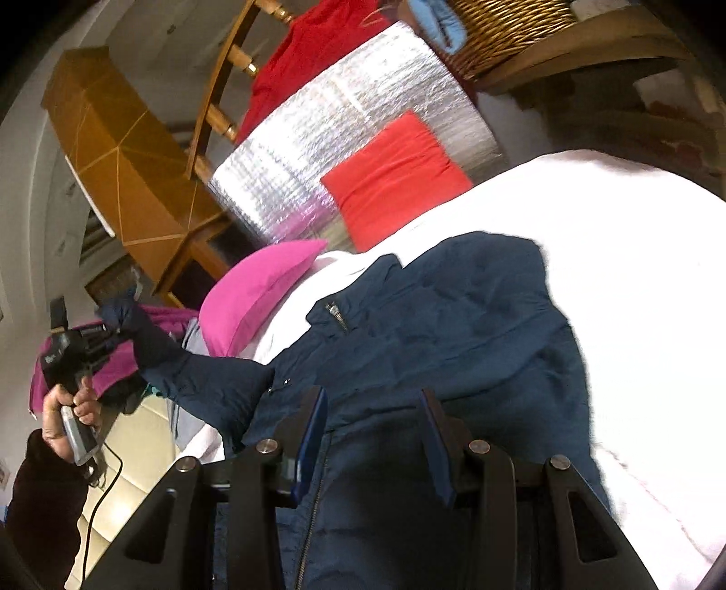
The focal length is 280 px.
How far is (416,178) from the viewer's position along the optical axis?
70.3 centimetres

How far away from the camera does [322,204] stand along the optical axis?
97.1 centimetres

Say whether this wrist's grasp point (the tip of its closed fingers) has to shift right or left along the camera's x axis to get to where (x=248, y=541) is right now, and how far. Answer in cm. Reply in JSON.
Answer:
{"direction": "left", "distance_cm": 2.7}

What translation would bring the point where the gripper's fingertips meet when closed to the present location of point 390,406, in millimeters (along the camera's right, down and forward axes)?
(19, 37, 101)

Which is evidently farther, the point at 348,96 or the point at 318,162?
the point at 318,162

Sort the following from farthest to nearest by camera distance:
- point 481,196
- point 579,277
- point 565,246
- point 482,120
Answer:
point 482,120 > point 481,196 > point 565,246 > point 579,277

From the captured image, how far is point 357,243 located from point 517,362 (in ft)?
2.215

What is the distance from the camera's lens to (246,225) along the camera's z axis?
1.038 meters

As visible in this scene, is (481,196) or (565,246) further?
(481,196)

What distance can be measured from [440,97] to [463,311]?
0.841 meters

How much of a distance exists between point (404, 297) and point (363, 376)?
0.117 m

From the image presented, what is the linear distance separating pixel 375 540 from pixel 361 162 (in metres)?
0.930

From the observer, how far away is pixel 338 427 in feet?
0.869

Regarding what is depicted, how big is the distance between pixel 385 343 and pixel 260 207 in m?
0.944

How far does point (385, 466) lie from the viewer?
0.638 feet

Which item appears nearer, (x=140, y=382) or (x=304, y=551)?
(x=304, y=551)

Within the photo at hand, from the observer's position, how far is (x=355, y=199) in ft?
2.683

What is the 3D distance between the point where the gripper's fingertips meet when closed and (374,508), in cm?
10.8

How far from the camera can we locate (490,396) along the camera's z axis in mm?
179

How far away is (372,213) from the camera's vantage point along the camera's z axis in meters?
0.762

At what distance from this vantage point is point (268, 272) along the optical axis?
0.622 meters

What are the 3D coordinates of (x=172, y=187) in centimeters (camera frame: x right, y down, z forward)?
(-80.8, -54.8, 84.9)

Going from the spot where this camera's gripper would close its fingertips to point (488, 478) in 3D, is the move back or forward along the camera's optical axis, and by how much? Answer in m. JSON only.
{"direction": "back", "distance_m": 0.070}

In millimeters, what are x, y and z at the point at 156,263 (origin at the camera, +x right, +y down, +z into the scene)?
(-908, -243, 931)

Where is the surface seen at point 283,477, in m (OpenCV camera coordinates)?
(-0.024, 0.045, 0.068)

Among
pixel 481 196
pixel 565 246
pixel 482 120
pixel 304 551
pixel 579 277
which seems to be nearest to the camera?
pixel 304 551

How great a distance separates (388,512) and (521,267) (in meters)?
0.233
